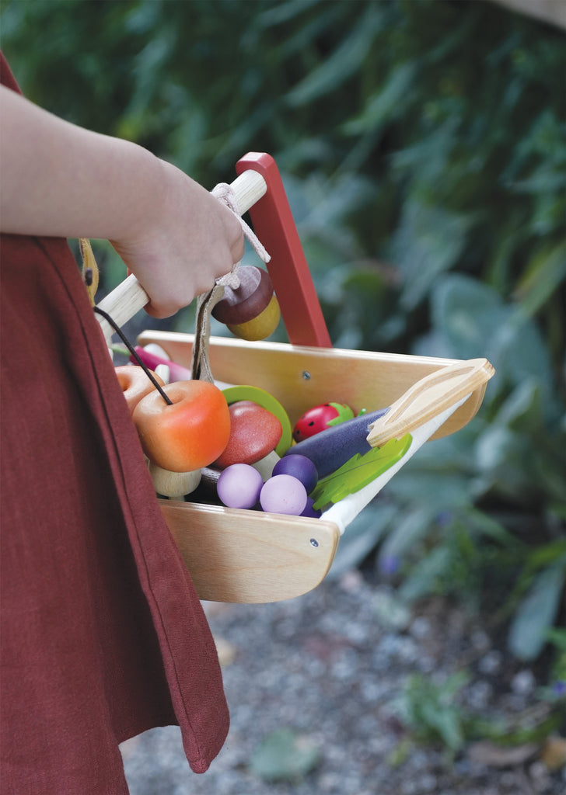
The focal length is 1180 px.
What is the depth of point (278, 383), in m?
0.685
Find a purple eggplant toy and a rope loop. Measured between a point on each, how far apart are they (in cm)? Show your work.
Purple eggplant toy: pixel (337, 442), depth ≈ 59.7 cm
Rope loop: pixel (247, 231), depth ≈ 57.8 cm
Gap across the image ≈ 11.4 cm
Depth gap = 59.7 − 57.8 = 1.9 cm
Distance = √(gap across the image² + depth gap²) = √(11.4² + 1.9²) = 11.6 cm
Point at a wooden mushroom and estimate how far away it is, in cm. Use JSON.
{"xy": [252, 438], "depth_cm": 58.9}
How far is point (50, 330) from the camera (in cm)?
49.6
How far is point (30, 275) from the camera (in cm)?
48.7
